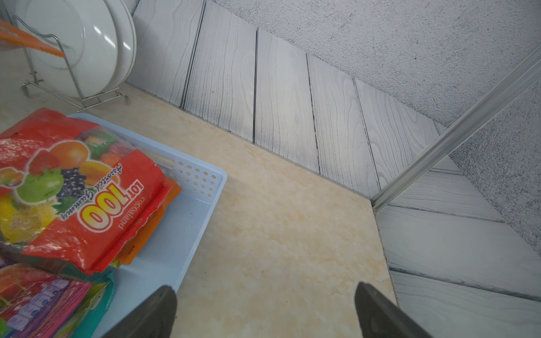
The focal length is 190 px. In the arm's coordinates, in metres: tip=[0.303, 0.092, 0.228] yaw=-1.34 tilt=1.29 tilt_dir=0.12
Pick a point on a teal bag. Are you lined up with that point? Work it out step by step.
Teal bag: pixel (108, 282)
Spot straight below the gripper: below the picture
Error right in the picture ≈ -0.129 m
Error up in the picture ≈ 0.046 m
Picture right, in the arm's axes = (cos(yaw), sin(yaw)) = (cos(-1.34), sin(-1.34)) = (0.229, -0.973)
Picture up, in the arm's axes = (-sin(yaw), cos(yaw)) = (0.973, 0.229)
Move = error right × picture right + error up × picture up = -0.129 × (0.229, -0.973) + 0.046 × (0.973, 0.229) = (0.015, 0.136) m
Target = tip + move = (0.303, 0.092) + (0.015, 0.136) = (0.318, 0.228) m
Length of the move = √(0.015² + 0.136²) = 0.137 m
Lined up (within 0.02 m)? 0.137 ≥ 0.02, so no
